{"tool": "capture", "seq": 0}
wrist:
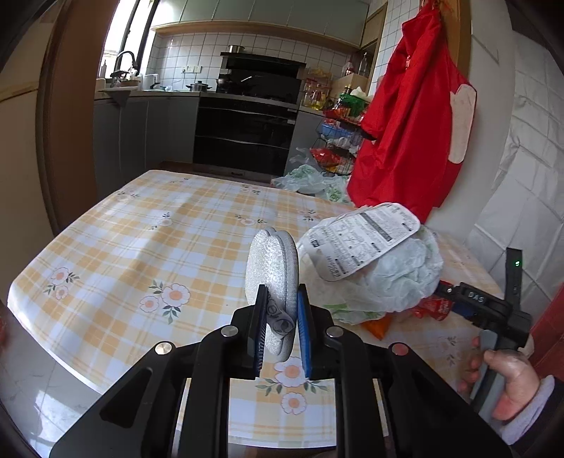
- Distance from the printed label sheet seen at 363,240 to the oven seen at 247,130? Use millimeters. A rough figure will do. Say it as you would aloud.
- One thousand eight hundred twenty-six millimetres
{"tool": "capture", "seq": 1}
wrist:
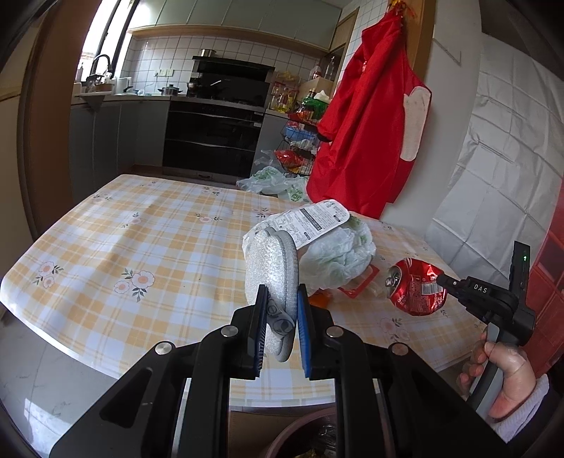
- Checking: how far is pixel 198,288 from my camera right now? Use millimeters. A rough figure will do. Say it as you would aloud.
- Three hundred twelve millimetres
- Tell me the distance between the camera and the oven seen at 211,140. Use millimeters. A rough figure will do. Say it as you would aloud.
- One thousand eight hundred twenty-nine millimetres
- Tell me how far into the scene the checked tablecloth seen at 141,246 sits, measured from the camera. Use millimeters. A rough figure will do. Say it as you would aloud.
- Three hundred forty-three millimetres
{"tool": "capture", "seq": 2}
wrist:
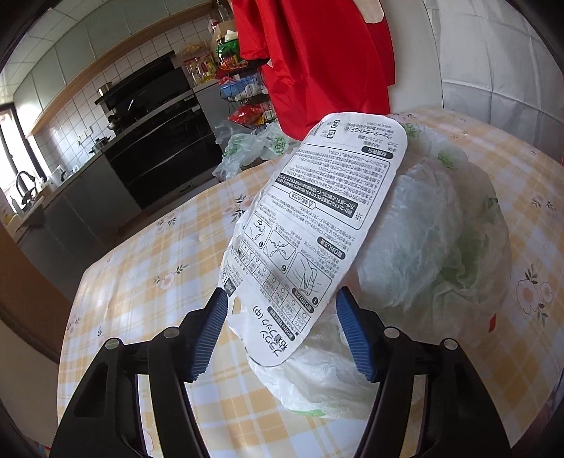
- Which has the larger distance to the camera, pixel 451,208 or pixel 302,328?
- Pixel 302,328
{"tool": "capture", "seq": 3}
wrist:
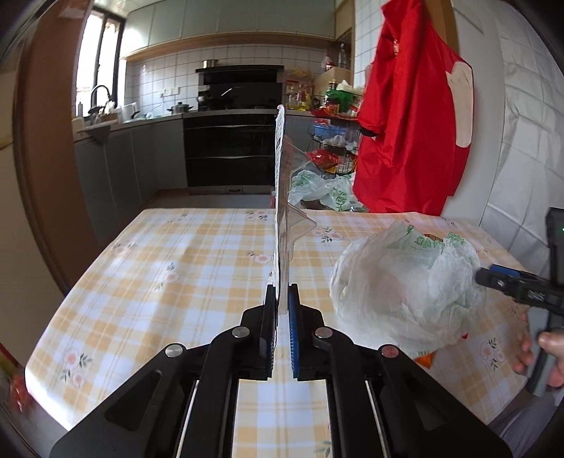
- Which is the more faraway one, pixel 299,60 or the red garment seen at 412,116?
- Pixel 299,60
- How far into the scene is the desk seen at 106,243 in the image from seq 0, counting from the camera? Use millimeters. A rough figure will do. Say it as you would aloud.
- Two hundred eighty-eight millimetres
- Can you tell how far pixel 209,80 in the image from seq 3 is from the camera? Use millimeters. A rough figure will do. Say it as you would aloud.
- One thousand seven hundred sixty-seven millimetres
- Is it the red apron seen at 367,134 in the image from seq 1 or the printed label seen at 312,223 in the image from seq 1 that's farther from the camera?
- The red apron
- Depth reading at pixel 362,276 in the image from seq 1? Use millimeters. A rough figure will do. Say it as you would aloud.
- Three hundred sixty millimetres
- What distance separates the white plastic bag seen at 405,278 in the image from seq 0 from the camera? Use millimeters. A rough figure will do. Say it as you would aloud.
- Two hundred thirty-one millimetres
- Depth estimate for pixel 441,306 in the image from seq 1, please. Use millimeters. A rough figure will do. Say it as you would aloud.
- Two hundred forty-nine millimetres
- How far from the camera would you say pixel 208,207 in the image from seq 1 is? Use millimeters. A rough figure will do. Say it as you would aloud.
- Five hundred thirty-five millimetres
